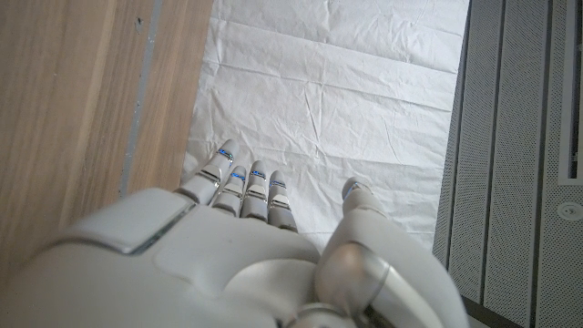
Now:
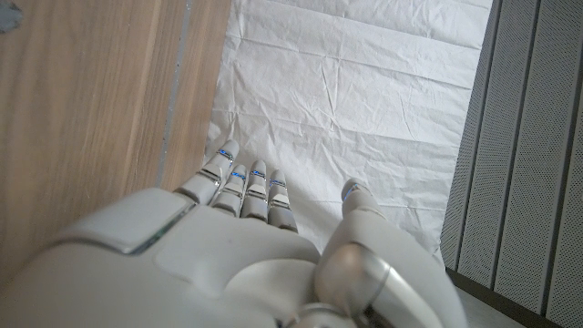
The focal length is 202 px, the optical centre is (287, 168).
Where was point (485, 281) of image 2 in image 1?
[474, 296]
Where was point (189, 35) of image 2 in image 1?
[154, 68]
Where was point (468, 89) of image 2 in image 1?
[448, 112]
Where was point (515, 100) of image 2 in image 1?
[488, 117]
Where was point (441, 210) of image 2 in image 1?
[430, 233]
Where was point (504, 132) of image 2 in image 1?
[480, 147]
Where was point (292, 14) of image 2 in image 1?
[273, 39]
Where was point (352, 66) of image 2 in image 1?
[336, 92]
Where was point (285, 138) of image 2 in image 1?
[268, 168]
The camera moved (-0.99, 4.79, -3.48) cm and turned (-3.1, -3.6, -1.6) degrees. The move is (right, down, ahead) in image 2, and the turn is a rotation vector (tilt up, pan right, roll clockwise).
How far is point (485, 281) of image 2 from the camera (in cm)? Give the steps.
In image 1: (474, 296)
Lens distortion: small, but non-square pixels can throw off triangulation
Estimated depth ≈ 115.5 cm
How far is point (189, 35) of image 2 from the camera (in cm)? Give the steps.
In image 1: (154, 68)
Lens distortion: small, but non-square pixels can throw off triangulation
Estimated depth ≈ 33.0 cm
